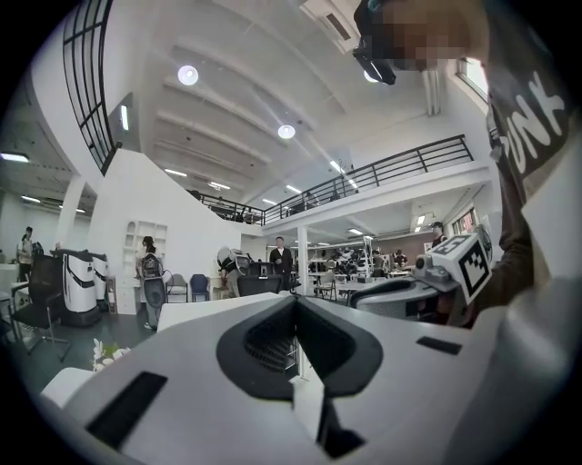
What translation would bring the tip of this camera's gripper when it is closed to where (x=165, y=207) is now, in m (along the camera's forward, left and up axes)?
(2.365, 2.908, 0.615)

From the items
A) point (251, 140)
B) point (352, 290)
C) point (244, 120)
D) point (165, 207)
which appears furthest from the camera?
point (251, 140)

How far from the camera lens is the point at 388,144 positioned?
300.4 cm

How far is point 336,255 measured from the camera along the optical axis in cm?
381.5

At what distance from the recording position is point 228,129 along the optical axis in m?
3.854

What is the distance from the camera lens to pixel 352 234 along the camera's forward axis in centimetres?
511.9

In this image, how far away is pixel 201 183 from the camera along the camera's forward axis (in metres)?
5.925

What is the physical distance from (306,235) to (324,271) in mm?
1274

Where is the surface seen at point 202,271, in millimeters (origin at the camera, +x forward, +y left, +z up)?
(3033, 2264, -993)

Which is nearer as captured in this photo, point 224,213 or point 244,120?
point 244,120

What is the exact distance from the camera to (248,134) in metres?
4.158

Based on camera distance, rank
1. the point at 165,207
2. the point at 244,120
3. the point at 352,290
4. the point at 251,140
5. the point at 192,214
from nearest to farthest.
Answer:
the point at 352,290 → the point at 165,207 → the point at 192,214 → the point at 244,120 → the point at 251,140

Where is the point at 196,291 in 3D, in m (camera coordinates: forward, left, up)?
(2.703, 2.240, -1.398)

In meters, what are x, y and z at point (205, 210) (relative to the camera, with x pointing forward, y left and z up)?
(3.359, 2.347, 0.591)

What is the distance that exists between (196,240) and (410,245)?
7452mm

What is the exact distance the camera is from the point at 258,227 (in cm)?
557.0

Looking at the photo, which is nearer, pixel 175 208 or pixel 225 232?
pixel 175 208

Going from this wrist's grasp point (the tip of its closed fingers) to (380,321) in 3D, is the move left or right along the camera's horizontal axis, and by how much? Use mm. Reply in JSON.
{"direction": "right", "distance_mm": 45}

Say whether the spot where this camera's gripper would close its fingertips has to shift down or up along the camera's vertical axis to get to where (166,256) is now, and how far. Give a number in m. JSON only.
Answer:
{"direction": "down", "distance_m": 0.495}

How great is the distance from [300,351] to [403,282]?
0.371 meters

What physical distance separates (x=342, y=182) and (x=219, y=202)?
14.633ft

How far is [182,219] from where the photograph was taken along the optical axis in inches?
109.94

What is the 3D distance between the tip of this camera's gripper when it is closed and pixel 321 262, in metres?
4.129

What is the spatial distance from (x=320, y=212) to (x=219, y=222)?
2.971m

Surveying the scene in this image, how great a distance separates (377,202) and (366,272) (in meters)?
1.717

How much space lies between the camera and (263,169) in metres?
5.650

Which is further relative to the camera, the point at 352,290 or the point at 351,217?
the point at 351,217
